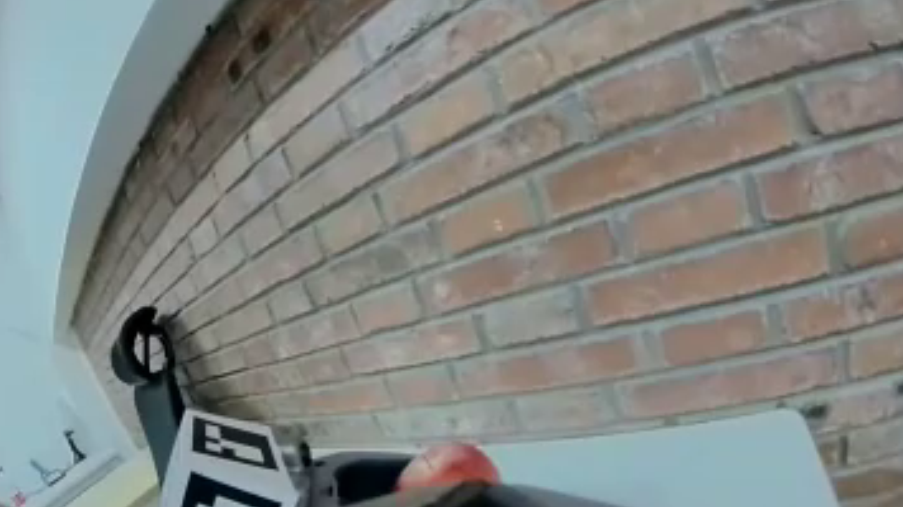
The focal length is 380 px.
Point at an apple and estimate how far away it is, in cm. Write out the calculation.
Location: (442, 470)
Edges: (405, 471), (493, 461)
Size in the image = √((493 - 405)² + (471 - 461)²) = 89 px
Actual size ≈ 6.5 cm
Depth = focal length × actual size / size in the image = 380 × 6.5 / 89 = 27.8 cm
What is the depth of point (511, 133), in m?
0.34
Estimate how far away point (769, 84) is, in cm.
25.1
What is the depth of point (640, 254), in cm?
34.1
